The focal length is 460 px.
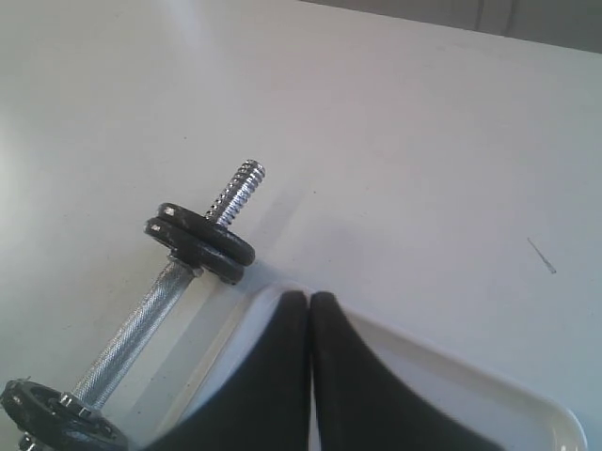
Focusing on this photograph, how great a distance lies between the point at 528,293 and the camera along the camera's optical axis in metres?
0.371

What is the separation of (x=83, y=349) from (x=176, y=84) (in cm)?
33.5

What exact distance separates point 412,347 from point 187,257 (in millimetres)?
183

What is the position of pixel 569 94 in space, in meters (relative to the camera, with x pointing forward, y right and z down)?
(0.481, 0.277, -0.115)

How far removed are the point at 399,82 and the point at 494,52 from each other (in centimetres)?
11.4

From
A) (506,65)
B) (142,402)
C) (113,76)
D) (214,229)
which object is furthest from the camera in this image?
(113,76)

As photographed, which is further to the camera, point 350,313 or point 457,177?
point 457,177

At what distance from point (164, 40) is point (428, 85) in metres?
0.368

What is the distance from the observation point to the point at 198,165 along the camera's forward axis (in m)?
0.501

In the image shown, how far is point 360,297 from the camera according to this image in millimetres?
387

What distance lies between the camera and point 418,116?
492 millimetres

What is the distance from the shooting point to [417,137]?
1.563 feet

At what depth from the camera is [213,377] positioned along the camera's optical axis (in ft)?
1.213

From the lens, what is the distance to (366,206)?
438mm

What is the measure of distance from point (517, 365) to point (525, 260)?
89mm

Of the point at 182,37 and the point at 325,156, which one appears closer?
the point at 325,156

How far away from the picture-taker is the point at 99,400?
288 millimetres

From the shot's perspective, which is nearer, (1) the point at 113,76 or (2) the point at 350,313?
(2) the point at 350,313

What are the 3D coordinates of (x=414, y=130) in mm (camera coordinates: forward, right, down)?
(482, 118, -79)

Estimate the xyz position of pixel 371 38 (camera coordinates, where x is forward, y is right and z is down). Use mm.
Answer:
(572, 87, -206)

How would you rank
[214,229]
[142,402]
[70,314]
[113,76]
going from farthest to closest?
[113,76]
[70,314]
[142,402]
[214,229]

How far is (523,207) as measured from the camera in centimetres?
41.5

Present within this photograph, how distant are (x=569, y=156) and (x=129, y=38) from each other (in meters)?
0.579
